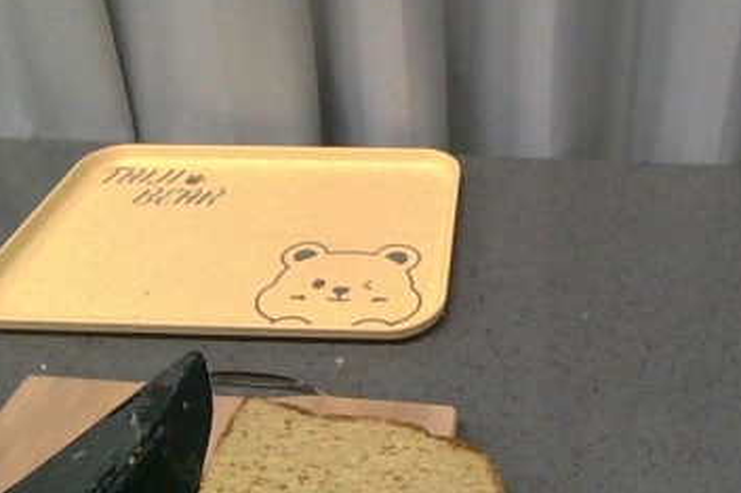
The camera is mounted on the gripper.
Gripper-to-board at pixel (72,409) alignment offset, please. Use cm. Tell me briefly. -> 22.3 cm left and 25.8 cm down, then it's aligned.
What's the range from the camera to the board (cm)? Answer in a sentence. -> The camera is 44.8 cm from the board.
